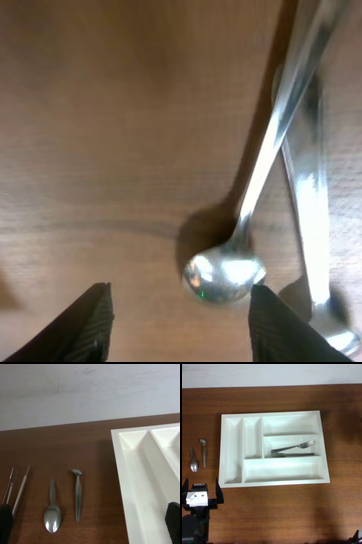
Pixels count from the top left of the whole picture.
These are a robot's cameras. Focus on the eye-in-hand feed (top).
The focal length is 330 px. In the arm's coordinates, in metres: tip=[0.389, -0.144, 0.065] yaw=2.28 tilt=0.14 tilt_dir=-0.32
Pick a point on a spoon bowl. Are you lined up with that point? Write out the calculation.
Spoon bowl: at (222, 279)
Going straight down, the gripper lands at: (196, 179)
Error right in the image ≈ 0.018 m
Error up in the image ≈ -0.064 m
Image right, in the arm's axes = (cos(yaw), sin(yaw)) = (cos(2.28), sin(2.28)) = (-0.651, 0.759)
Image up, in the arm's axes = (-sin(yaw), cos(yaw)) = (-0.759, -0.651)
Move = error right × image right + error up × image up = 0.018 × (-0.651, 0.759) + (-0.064) × (-0.759, -0.651) = (0.037, 0.055) m
New position = tip + move = (0.389, -0.144) + (0.037, 0.055) = (0.426, -0.089) m
Length of the move = √(0.037² + 0.055²) = 0.066 m
Lined up (within 0.02 m)? 0.066 ≥ 0.02, so no
